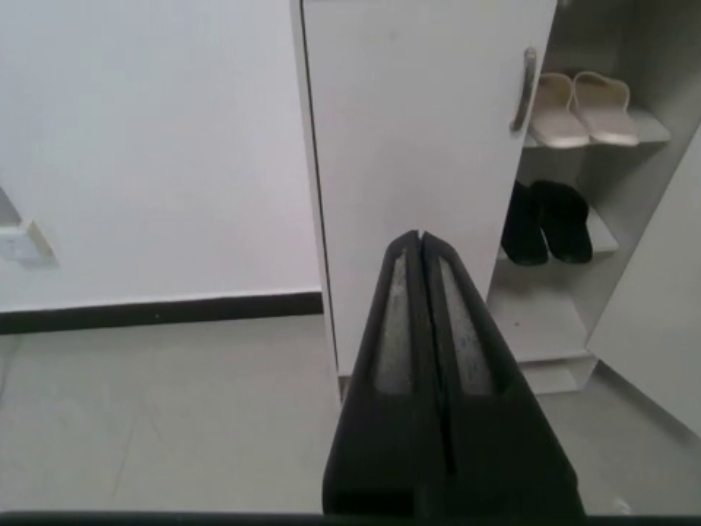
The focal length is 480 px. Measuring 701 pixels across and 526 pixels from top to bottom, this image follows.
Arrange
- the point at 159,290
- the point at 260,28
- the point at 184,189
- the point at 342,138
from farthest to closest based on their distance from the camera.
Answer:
the point at 159,290 → the point at 184,189 → the point at 260,28 → the point at 342,138

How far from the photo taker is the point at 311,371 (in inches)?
39.49

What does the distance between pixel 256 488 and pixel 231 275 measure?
41.7cm

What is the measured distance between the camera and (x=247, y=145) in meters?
0.809

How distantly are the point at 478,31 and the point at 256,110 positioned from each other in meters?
0.425

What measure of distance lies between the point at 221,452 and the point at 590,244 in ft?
2.449

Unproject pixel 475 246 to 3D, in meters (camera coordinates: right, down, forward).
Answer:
(0.167, -0.022, 0.633)

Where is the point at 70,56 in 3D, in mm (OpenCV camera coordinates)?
(-395, -292, 704)

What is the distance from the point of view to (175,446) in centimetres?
91.0

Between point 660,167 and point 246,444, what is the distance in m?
0.830

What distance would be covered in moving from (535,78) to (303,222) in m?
0.538

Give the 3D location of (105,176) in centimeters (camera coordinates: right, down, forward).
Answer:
(-41.4, -14.7, 84.0)

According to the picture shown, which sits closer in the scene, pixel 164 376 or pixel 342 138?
pixel 342 138

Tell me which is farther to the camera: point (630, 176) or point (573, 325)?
point (573, 325)

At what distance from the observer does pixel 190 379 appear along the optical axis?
3.286 feet

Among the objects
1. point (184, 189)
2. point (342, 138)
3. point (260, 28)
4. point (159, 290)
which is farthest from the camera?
point (159, 290)

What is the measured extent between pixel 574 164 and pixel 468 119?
1.531 feet

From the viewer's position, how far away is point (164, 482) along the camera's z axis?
0.866 m

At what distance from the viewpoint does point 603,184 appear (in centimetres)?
79.0

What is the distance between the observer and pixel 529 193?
2.733ft

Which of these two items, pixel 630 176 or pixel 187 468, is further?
pixel 187 468

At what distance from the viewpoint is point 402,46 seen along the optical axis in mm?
440

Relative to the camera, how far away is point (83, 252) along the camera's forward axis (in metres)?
0.954
